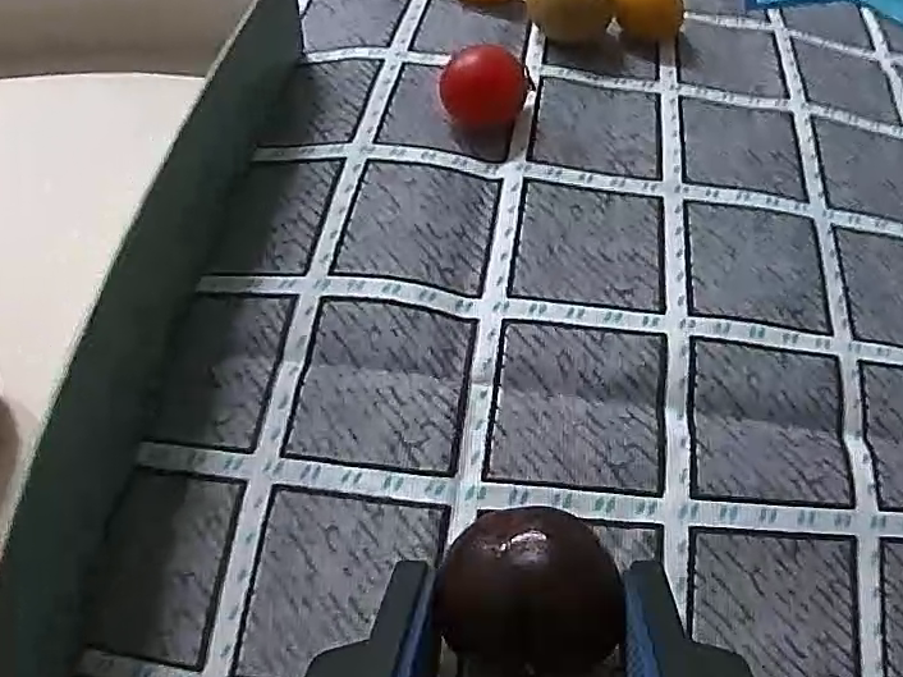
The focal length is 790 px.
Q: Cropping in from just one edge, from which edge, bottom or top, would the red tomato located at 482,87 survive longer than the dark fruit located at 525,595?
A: bottom
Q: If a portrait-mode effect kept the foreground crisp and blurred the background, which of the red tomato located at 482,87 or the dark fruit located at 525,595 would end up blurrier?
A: the red tomato
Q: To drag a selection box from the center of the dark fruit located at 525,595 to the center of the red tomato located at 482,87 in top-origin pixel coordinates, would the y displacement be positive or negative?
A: negative
